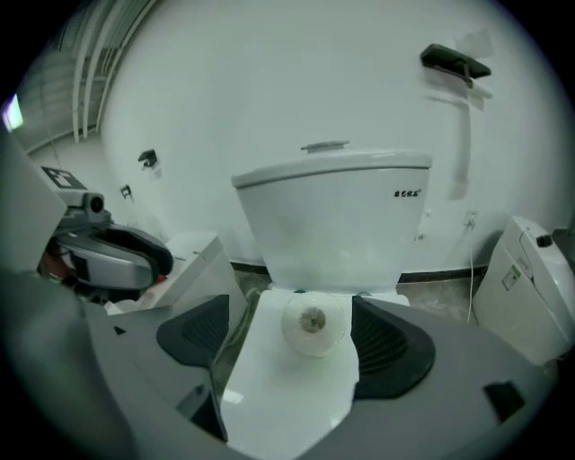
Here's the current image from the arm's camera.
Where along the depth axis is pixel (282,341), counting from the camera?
~23.4 centimeters

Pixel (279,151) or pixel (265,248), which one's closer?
pixel (265,248)

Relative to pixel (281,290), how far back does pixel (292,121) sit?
~9.3 centimeters

